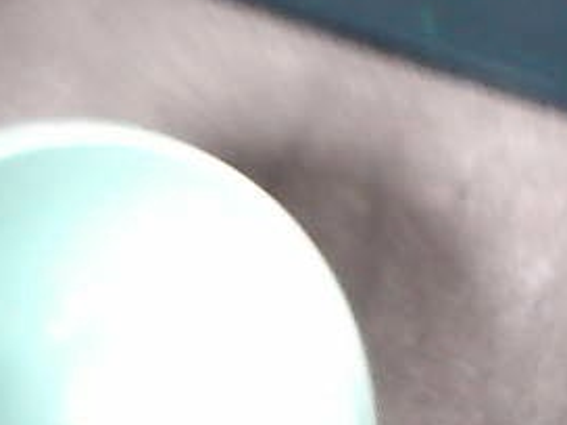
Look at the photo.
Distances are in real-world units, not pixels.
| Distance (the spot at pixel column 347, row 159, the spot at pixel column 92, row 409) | 9 centimeters |
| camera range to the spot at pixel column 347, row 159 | 23 centimeters |
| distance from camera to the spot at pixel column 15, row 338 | 22 centimeters |
